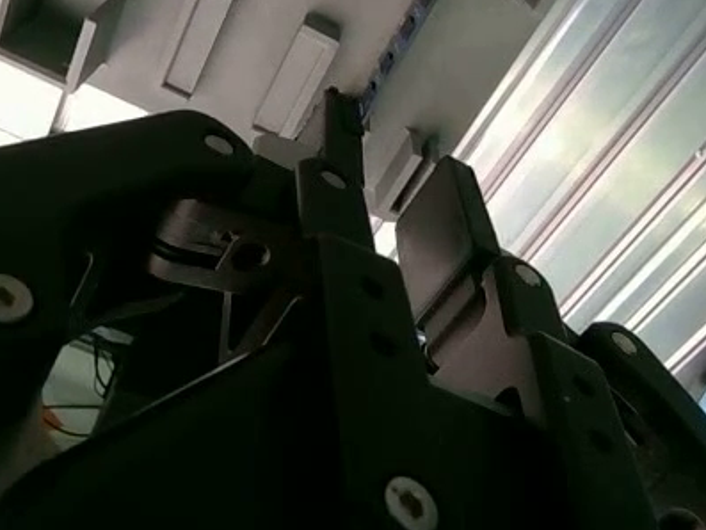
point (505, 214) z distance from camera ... 357 mm
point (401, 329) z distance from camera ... 90 mm
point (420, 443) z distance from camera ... 75 mm
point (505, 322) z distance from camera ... 117 mm
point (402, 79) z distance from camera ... 309 mm
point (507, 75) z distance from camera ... 314 mm
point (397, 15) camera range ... 292 mm
